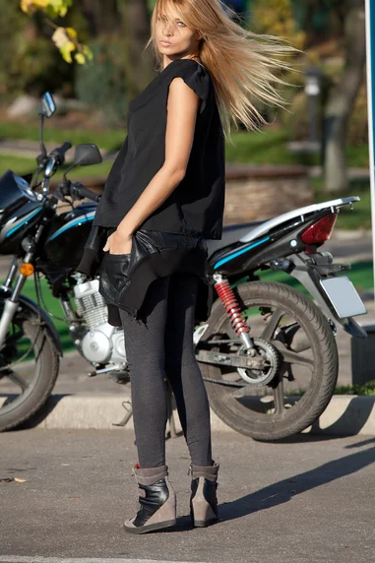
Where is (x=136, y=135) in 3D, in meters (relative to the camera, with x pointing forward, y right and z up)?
(8.16, -0.18, 0.53)

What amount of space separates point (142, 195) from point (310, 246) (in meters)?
3.23

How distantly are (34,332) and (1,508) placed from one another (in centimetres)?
289

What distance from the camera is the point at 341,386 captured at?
42.8ft

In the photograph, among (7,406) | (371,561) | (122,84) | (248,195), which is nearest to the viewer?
(371,561)

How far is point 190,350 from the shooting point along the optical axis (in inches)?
333

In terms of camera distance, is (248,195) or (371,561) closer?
(371,561)

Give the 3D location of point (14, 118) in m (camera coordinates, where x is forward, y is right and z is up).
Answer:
(63.33, -4.83, 4.54)

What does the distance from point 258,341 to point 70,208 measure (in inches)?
54.9

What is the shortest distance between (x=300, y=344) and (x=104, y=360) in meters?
1.01

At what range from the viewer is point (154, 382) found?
8.21 metres

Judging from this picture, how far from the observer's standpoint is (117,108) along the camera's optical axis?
5899 centimetres

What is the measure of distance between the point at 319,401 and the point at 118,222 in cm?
288

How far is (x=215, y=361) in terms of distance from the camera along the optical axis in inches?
445

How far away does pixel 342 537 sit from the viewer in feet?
26.3

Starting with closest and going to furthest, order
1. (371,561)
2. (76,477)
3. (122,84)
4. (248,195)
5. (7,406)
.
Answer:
(371,561)
(76,477)
(7,406)
(248,195)
(122,84)

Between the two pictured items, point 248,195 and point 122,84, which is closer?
point 248,195

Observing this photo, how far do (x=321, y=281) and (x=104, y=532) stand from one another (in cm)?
284

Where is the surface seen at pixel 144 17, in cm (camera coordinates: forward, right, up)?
(4080, -78, 475)

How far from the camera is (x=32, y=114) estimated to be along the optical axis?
6184 cm

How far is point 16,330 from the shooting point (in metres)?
12.1

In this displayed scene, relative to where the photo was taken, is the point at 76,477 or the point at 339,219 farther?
the point at 339,219

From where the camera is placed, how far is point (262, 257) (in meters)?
11.2
